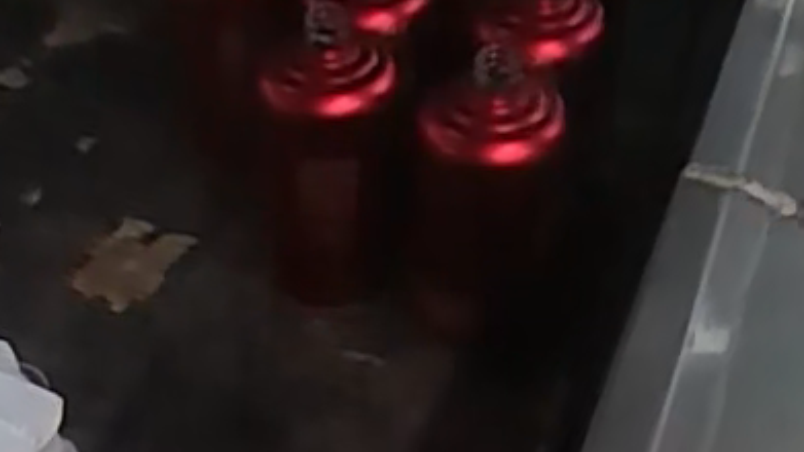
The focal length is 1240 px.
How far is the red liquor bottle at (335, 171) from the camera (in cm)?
72.7
